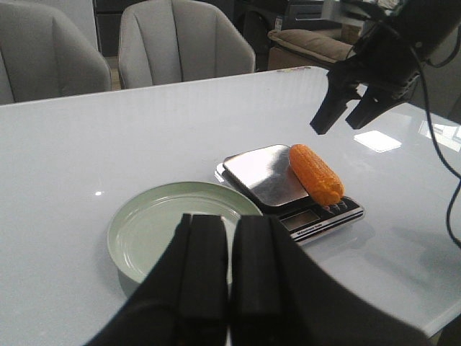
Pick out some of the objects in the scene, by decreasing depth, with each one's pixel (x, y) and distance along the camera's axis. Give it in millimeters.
1. gray chair: [163, 42]; 1217 mm
2. gray chair: [43, 54]; 1024 mm
3. silver kitchen scale: [265, 175]; 540 mm
4. orange carrot: [323, 185]; 469 mm
5. light green plate: [140, 232]; 455 mm

